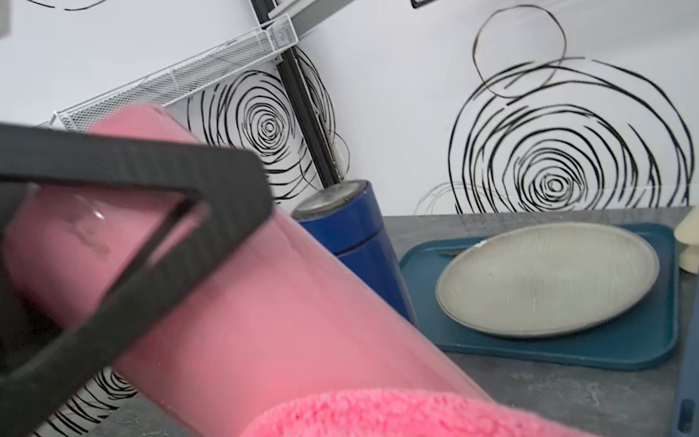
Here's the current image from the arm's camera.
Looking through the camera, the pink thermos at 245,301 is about 9.2 centimetres away.
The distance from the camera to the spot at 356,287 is 11.3 centimetres.
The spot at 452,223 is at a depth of 73.7 centimetres.
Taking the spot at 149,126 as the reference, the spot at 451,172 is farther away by 69.9 centimetres.
